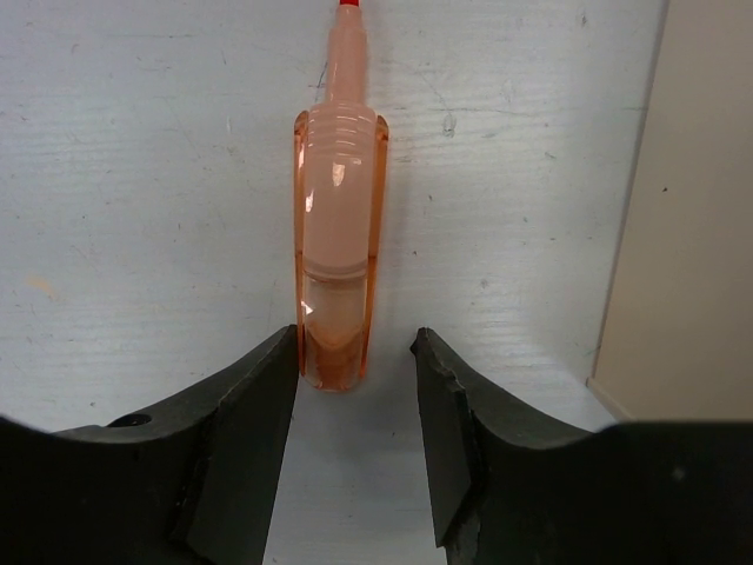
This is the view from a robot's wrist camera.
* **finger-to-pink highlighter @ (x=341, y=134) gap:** 0.064 m
